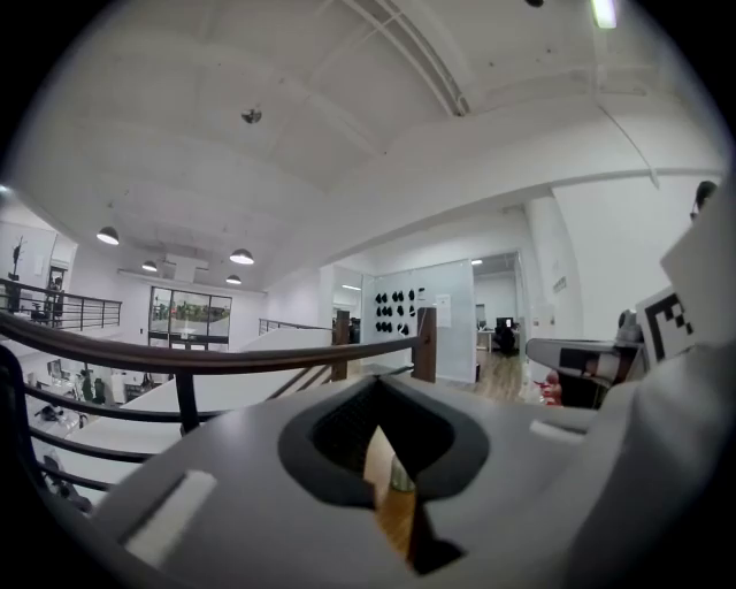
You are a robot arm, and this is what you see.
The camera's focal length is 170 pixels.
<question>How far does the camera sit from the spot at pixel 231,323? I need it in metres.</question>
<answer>5.026</answer>
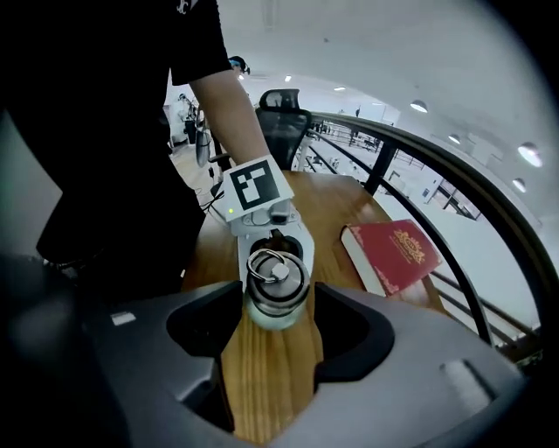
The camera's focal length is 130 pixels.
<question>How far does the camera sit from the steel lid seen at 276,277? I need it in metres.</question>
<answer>0.094</answer>
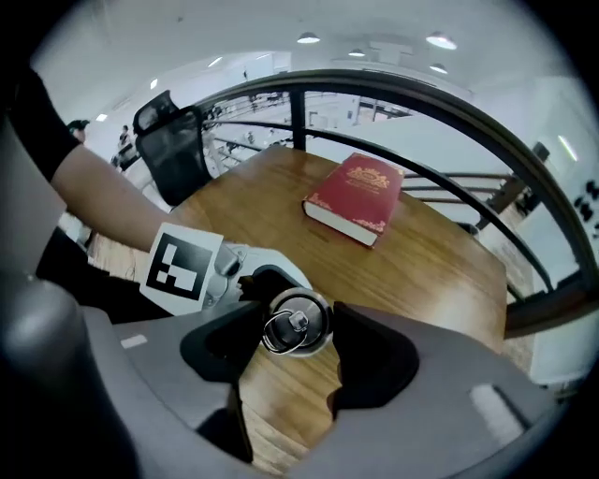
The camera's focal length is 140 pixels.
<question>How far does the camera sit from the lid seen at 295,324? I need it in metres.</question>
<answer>0.086</answer>
